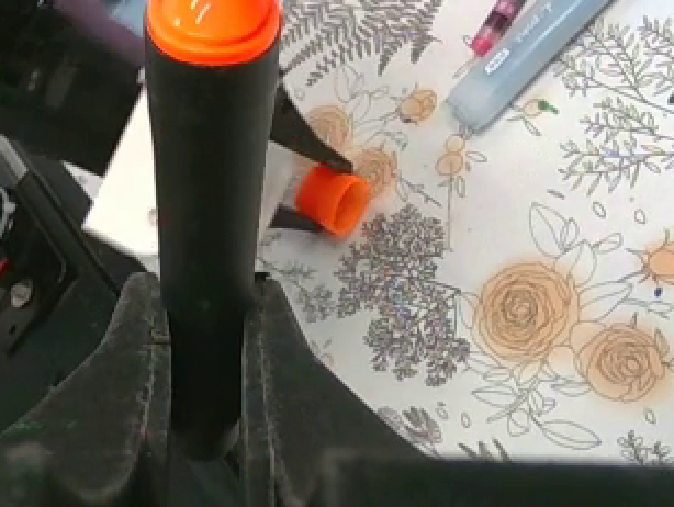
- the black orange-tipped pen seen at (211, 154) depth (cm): 10.3
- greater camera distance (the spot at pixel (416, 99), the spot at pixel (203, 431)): spot at pixel (416, 99)
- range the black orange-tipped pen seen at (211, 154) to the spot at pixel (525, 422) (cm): 24.7
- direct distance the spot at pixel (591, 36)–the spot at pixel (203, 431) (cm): 28.8
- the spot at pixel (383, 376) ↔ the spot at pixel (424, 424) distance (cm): 2.8
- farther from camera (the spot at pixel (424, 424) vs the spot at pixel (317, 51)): spot at pixel (317, 51)
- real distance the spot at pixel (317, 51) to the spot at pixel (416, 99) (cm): 7.9
